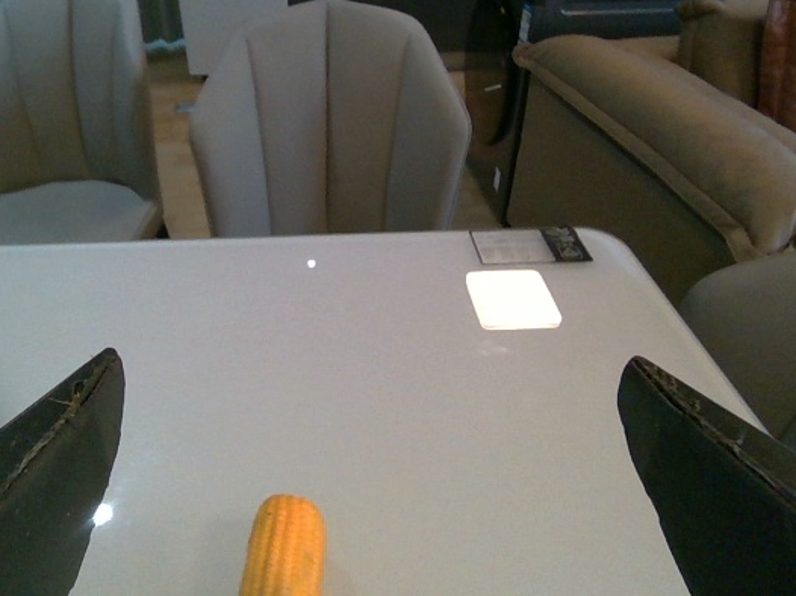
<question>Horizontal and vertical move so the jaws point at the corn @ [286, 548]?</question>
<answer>1.2 inches left; 10.9 inches down</answer>
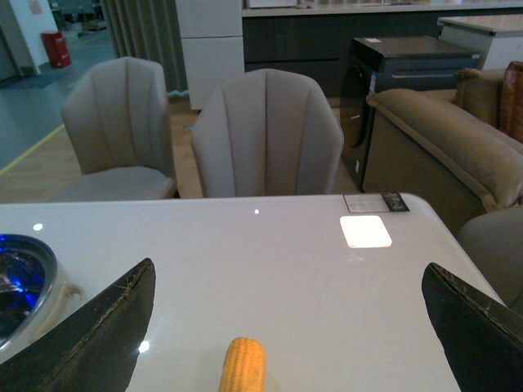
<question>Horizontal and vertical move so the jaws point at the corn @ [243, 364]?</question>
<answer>1.1 inches left; 10.9 inches down</answer>
